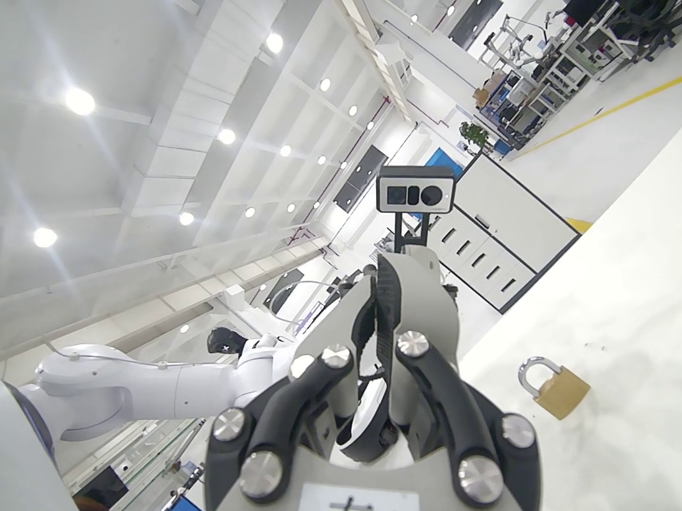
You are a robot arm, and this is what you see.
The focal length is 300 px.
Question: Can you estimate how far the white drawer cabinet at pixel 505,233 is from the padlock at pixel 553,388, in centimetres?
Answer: 190.6 centimetres

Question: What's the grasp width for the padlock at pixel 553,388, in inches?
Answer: 1.7 inches

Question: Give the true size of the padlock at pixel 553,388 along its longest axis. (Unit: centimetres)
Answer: 6.5 centimetres

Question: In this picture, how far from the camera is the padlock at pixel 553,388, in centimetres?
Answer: 28.1 centimetres

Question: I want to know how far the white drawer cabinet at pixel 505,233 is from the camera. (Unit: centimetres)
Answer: 198.5 centimetres

